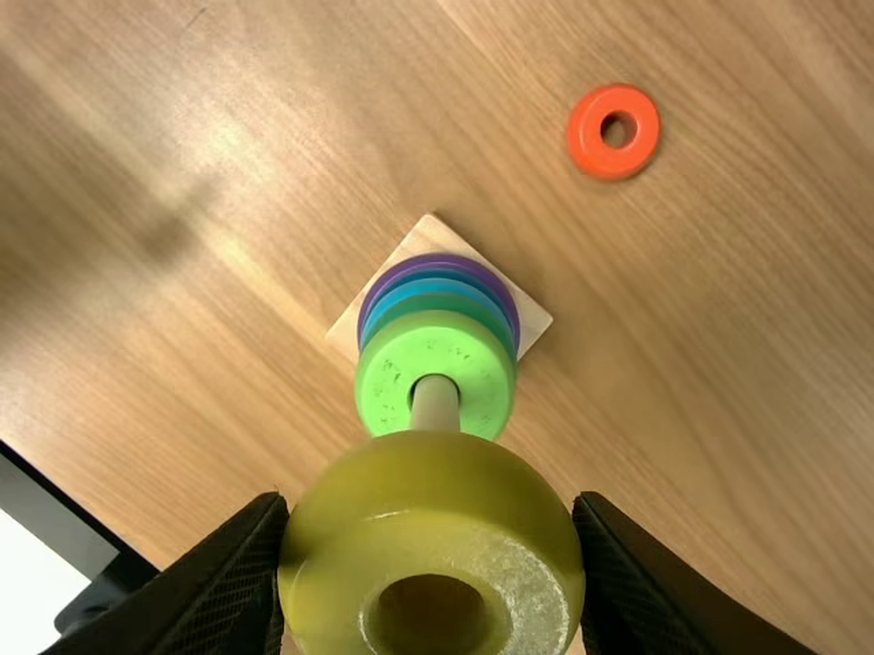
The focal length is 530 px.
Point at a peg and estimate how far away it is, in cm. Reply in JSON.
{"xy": [437, 405], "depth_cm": 14.8}
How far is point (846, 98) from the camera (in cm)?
25.8
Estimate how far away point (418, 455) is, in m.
0.09
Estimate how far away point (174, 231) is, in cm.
27.7
